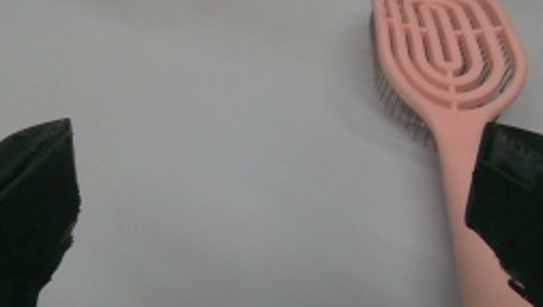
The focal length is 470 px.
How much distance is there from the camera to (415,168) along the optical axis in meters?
0.238

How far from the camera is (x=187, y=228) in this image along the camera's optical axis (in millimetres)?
209

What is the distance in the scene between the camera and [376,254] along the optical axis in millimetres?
207

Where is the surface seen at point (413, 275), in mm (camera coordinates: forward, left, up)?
(201, -57, -49)

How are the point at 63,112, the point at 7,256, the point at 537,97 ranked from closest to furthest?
the point at 7,256 < the point at 63,112 < the point at 537,97

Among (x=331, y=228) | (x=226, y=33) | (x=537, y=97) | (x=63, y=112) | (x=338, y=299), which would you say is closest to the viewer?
(x=338, y=299)

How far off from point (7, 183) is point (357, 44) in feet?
0.874

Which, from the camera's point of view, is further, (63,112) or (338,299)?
(63,112)

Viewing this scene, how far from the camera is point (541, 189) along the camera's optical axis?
0.078 meters

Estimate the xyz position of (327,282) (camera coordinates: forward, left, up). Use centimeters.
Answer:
(19.7, -2.2, -5.2)

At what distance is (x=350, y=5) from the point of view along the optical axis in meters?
0.333

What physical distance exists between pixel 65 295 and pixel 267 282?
0.269ft

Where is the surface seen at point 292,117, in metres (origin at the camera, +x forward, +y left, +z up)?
(0.257, -0.011, 0.020)

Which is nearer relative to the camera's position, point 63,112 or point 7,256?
point 7,256

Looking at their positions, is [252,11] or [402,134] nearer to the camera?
[402,134]

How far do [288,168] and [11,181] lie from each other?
17.4 centimetres

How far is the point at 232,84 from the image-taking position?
0.894 ft

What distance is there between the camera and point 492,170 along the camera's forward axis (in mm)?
88

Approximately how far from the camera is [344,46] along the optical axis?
0.987 feet

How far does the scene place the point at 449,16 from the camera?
0.277 meters

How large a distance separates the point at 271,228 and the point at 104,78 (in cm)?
14.1

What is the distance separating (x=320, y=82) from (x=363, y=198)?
3.26 inches

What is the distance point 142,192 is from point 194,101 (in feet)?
0.215
